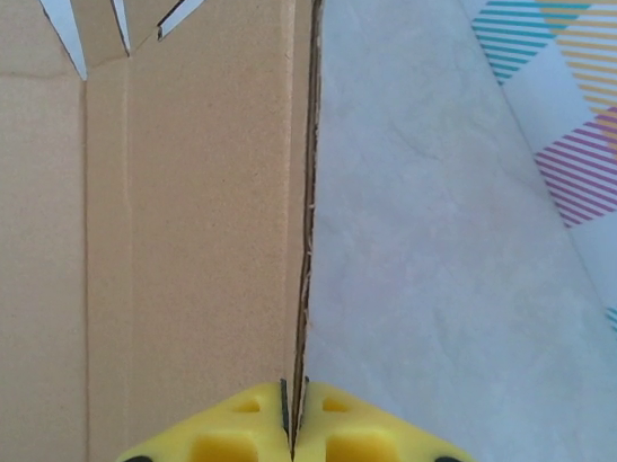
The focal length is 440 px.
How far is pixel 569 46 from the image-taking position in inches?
17.04

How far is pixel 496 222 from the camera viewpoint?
0.459 metres

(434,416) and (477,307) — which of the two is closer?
(434,416)

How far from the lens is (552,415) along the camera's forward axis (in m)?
0.411

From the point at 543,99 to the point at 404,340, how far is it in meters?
0.290

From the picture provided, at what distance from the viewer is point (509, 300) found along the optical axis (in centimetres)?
43.6

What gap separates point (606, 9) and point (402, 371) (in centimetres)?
35.7

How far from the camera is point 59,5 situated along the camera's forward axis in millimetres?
402

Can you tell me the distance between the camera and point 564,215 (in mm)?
478

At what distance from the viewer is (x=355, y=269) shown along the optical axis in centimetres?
40.5

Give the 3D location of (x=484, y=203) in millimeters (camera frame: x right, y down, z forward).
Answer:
(179, -28, 462)

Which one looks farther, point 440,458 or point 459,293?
point 459,293

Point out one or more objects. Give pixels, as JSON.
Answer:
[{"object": "cardboard", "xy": [99, 220]}]

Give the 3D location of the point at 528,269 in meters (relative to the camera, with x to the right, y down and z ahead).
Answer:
(0.220, 0.039, 0.452)

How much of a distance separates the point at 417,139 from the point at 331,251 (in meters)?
0.158

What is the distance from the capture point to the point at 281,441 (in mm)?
66

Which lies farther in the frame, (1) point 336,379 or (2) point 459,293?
(2) point 459,293

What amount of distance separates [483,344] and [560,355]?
0.083 meters
